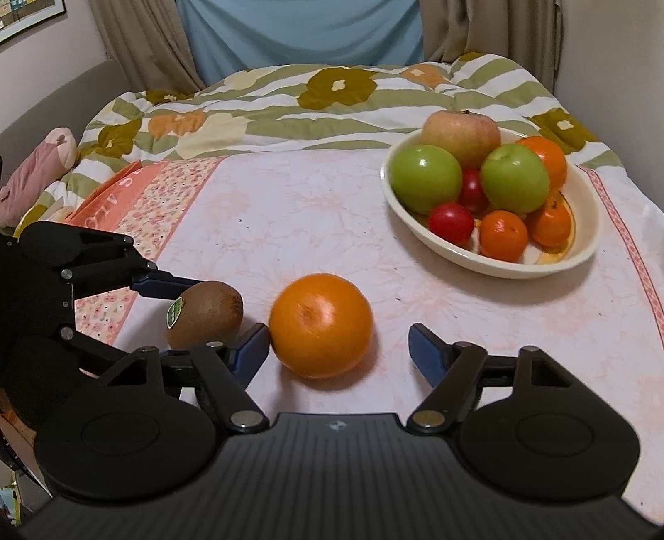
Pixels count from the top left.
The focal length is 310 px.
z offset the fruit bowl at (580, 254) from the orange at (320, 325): 2.9 centimetres
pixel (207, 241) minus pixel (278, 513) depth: 23.2 centimetres
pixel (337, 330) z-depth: 13.1 centimetres
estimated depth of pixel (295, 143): 72.9 centimetres
